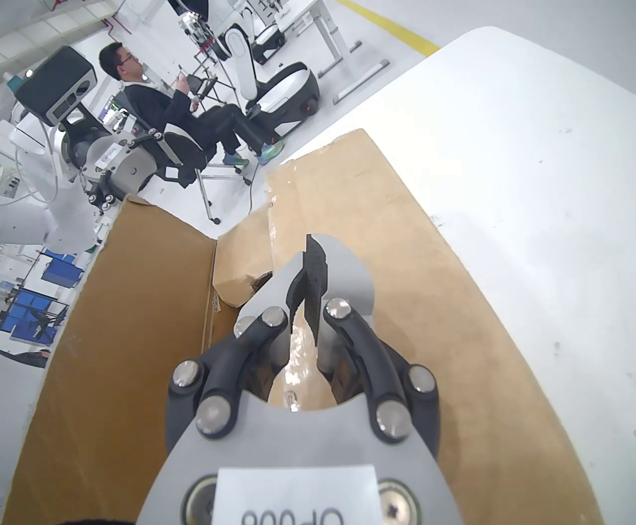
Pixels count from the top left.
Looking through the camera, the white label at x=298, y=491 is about 1.9 inches away.
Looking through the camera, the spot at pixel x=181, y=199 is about 112.0 inches away.
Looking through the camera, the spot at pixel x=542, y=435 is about 3.2 inches away.
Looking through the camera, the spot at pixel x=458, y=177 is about 12.9 inches away.
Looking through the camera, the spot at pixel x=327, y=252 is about 4.1 inches away.
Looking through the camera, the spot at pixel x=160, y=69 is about 215.9 inches away.
